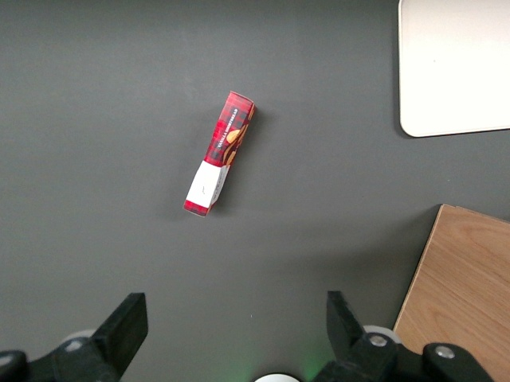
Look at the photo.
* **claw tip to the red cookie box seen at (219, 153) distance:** 37.5 centimeters
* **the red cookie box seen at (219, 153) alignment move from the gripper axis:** 4.8 centimeters left, 6.1 centimeters up
